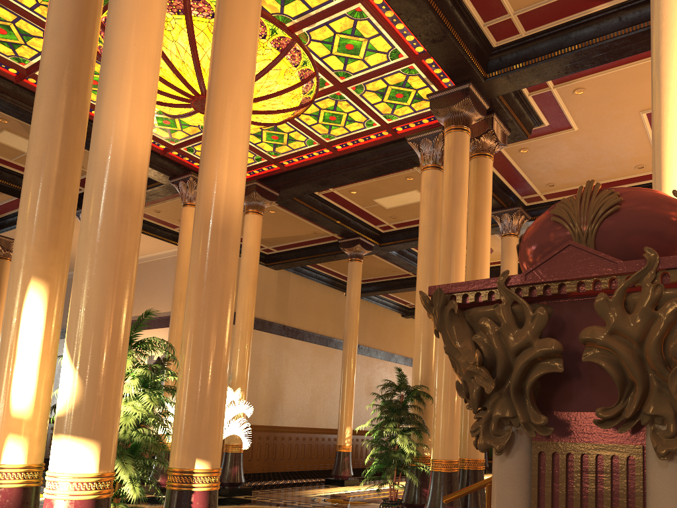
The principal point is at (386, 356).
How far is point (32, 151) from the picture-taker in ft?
13.1

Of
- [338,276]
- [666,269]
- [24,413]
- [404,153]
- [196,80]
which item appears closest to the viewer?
[666,269]

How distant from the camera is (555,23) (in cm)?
692

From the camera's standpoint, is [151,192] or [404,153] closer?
[404,153]

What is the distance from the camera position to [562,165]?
10500 mm

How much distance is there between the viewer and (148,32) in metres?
3.70

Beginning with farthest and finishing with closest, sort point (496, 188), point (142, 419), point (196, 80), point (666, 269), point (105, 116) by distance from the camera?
1. point (496, 188)
2. point (196, 80)
3. point (142, 419)
4. point (105, 116)
5. point (666, 269)

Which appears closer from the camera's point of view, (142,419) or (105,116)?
(105,116)

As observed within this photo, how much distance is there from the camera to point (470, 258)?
8.35 meters

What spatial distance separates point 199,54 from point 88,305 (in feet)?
16.6

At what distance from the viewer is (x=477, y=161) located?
8512 millimetres

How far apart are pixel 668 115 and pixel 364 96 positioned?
6850 millimetres

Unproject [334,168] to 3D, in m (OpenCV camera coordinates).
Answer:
(-0.95, -3.46, 10.57)

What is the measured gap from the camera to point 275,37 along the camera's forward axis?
7.11 metres

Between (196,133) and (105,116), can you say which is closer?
(105,116)

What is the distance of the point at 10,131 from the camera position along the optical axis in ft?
33.1

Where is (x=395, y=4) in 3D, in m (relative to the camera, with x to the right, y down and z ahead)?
(0.08, -3.87, 6.33)

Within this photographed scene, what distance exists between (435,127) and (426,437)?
15.4 ft

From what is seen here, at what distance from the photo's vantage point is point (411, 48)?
747cm

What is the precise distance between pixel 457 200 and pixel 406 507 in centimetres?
436

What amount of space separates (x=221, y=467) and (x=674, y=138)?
9499 millimetres

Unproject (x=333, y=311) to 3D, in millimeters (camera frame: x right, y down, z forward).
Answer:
(-1709, -1520, 19318)

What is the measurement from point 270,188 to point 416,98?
3802 mm
